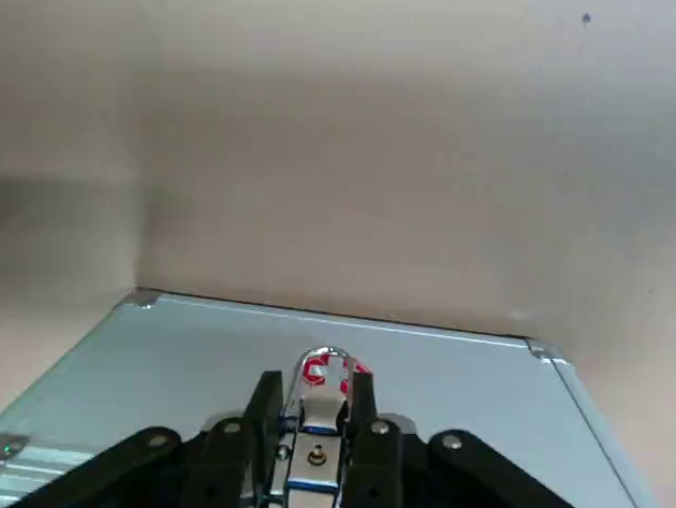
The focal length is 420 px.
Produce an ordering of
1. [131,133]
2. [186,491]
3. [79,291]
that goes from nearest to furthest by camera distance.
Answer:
[186,491] < [131,133] < [79,291]

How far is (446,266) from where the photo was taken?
0.220 m

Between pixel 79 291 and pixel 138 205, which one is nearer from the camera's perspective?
pixel 138 205

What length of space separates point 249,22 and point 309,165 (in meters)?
0.067

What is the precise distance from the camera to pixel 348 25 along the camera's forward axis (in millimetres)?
178

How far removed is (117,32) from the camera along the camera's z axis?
188 millimetres

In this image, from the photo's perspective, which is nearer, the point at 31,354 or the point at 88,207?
the point at 88,207

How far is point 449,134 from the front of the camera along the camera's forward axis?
19.3 centimetres

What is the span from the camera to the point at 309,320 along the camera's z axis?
223 millimetres

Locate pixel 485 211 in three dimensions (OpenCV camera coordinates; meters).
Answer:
(0.073, -0.021, 0.206)

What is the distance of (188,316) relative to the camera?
0.710 feet

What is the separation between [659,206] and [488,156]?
0.087 meters

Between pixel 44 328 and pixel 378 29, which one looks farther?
pixel 44 328

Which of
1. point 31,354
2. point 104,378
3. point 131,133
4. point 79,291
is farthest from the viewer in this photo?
point 31,354

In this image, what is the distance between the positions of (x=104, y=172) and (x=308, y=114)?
0.112 meters

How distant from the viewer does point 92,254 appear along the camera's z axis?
9.37 inches

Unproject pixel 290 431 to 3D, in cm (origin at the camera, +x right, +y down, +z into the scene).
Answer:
(-1.7, 6.3, 14.7)

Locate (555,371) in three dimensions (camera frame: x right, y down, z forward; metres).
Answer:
(0.108, 0.058, 0.205)

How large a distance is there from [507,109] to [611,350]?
151 millimetres

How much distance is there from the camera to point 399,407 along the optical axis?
17.2 centimetres

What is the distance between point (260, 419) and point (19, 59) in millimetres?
205

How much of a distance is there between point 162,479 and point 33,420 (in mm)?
86

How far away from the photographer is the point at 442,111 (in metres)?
0.189
